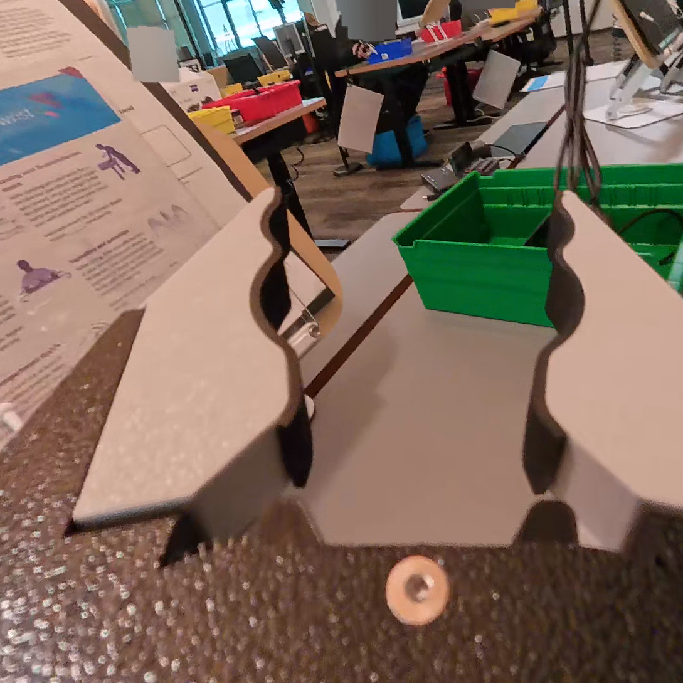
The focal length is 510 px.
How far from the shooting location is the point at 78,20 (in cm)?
43.2

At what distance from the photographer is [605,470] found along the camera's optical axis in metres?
0.07

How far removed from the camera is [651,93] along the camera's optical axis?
107.6cm

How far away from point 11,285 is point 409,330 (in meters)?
0.37

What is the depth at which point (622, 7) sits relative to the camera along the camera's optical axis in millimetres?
768

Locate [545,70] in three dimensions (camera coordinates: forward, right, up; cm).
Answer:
(401.8, 188.1, 249.6)

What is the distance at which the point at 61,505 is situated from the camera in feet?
0.24

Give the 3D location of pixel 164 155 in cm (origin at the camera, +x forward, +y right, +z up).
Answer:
(43.3, -14.5, 16.2)

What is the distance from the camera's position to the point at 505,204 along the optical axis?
656mm

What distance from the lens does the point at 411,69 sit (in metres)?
3.33

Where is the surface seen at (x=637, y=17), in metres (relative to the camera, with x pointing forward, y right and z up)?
(0.785, 0.564, 0.616)

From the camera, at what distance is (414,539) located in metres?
0.38

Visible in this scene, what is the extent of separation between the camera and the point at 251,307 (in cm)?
9.5

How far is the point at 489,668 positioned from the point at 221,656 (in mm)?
24
